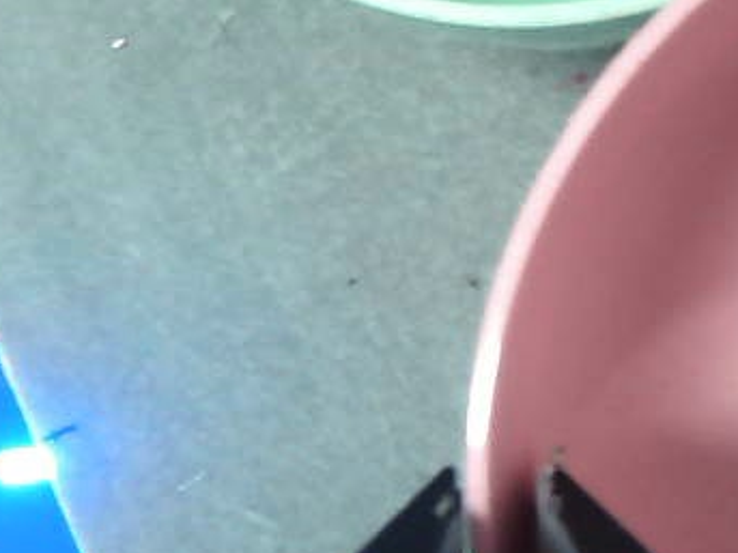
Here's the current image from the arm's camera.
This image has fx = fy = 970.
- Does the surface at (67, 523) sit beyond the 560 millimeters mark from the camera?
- Nope.
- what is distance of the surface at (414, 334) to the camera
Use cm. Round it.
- 21 centimeters.
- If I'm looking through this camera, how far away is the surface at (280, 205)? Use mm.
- 219 millimeters.
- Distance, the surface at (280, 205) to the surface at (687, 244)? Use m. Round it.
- 0.10 meters.
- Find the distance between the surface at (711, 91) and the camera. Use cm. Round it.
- 12 centimeters.
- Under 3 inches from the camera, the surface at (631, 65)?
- Nope.
